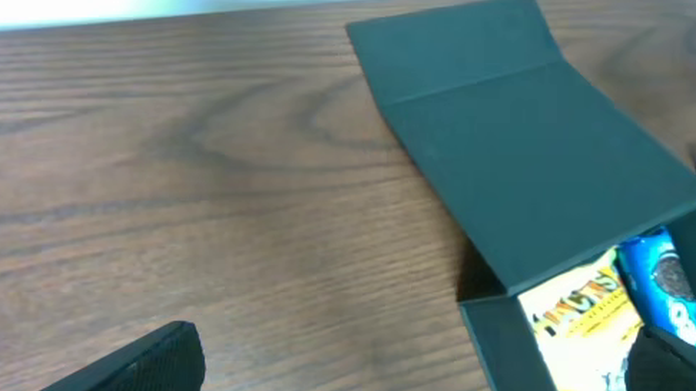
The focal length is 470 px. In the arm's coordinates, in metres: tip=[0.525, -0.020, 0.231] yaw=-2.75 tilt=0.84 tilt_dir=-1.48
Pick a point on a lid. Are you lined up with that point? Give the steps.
Lid: at (556, 181)
Spot straight below the gripper: (297, 345)
Offset right in the image ≈ 0.170 m
Offset up in the image ≈ 0.115 m
Image right, in the arm's axes = (cos(yaw), sin(yaw)) = (cos(-2.75), sin(-2.75)) = (-0.924, -0.382)
Image up, in the arm's axes = (-sin(yaw), cos(yaw)) = (0.382, -0.924)
Move = offset right × image right + offset up × image up = 0.170 × (-0.924, -0.382) + 0.115 × (0.382, -0.924) = (-0.113, -0.171) m
Target = tip + move = (0.525, -0.020) + (-0.113, -0.171) = (0.412, -0.191) m
Length of the move = √((-0.113)² + (-0.171)²) = 0.205 m
Lined up (within 0.02 m)? 0.205 ≥ 0.02, so no
